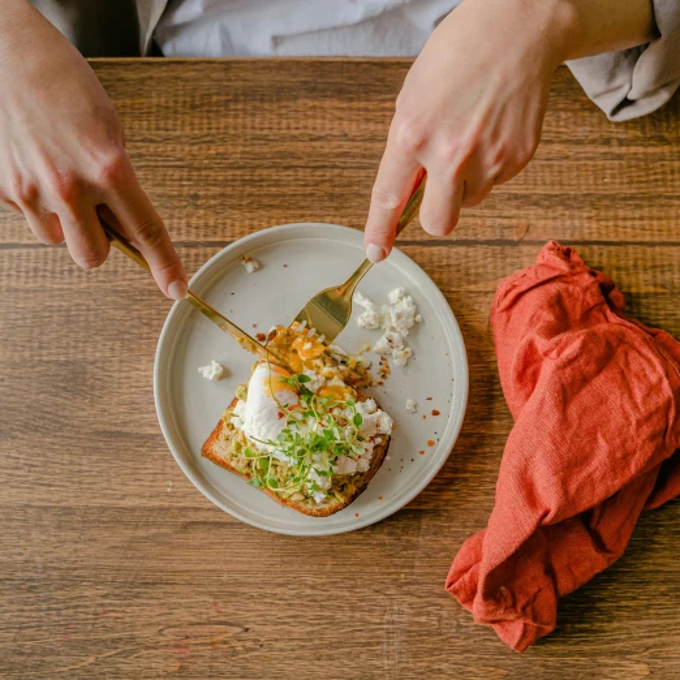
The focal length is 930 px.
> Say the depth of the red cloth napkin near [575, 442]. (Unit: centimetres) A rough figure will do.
Roughly 59 centimetres
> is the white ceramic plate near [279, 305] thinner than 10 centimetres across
No
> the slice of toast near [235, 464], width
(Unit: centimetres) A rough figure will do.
Roughly 11 centimetres
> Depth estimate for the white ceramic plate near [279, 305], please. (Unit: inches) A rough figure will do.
Roughly 26 inches
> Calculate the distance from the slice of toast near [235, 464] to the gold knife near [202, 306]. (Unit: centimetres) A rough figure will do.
Roughly 11 centimetres
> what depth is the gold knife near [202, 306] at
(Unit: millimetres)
Roughly 620 millimetres
